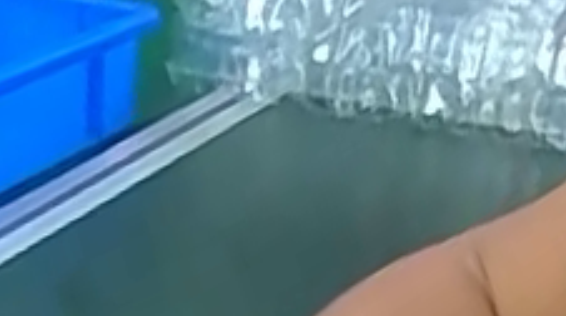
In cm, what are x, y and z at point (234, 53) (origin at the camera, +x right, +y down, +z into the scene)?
(-3.2, -6.9, 93.9)

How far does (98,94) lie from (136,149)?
0.041 m

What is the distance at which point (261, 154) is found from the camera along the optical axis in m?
0.893

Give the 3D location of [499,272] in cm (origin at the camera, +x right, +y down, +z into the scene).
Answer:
(6.2, 3.3, 40.9)

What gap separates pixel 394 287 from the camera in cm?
42.0

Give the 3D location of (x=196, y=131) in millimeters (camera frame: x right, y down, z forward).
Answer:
(-55, -17, 897)

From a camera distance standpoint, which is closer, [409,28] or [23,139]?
[23,139]

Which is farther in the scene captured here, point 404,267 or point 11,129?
point 11,129

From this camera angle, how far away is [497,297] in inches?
15.89

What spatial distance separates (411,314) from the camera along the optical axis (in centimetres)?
40.1

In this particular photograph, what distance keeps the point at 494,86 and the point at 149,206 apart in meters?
0.239

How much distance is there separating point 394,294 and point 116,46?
473 millimetres

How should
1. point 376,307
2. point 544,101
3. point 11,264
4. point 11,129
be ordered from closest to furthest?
point 376,307
point 11,264
point 11,129
point 544,101

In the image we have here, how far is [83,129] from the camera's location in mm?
859

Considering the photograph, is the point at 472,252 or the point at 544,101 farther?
the point at 544,101

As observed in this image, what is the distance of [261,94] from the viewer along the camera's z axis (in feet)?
3.106

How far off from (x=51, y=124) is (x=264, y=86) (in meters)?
0.168

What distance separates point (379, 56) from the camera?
90.8cm

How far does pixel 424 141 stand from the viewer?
3.013 ft

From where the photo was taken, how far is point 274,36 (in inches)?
36.43

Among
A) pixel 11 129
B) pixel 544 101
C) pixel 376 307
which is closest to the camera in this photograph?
pixel 376 307

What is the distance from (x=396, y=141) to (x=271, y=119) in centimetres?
8.4

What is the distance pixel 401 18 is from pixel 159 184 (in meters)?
0.195
